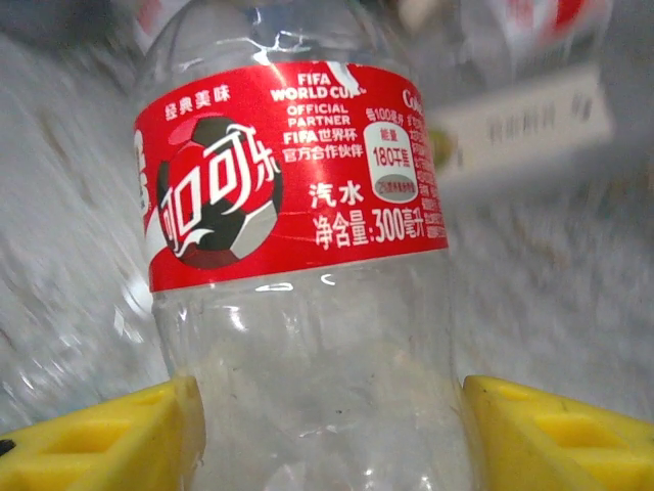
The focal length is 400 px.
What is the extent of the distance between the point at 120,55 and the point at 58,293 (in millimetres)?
208

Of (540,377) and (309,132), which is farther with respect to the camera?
(540,377)

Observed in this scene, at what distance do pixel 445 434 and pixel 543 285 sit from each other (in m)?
0.18

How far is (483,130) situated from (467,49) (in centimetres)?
4.7

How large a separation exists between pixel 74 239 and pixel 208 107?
0.32 meters

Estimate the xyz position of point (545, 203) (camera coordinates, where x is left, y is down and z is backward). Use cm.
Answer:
(-12.7, -2.5, -23.1)

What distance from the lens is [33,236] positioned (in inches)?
13.47

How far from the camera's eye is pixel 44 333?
324mm

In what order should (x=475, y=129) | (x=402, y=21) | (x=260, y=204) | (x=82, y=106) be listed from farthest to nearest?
(x=82, y=106) → (x=402, y=21) → (x=475, y=129) → (x=260, y=204)

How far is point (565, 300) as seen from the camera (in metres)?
0.22

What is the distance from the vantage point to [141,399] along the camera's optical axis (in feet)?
0.26

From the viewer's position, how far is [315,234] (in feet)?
0.23

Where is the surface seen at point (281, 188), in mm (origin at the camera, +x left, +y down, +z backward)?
(8, -10, -71)

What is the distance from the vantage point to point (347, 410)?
2.82 inches

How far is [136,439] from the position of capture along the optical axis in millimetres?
64

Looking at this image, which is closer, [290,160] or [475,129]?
[290,160]

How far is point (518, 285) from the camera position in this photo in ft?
0.75

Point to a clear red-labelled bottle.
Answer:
(297, 184)
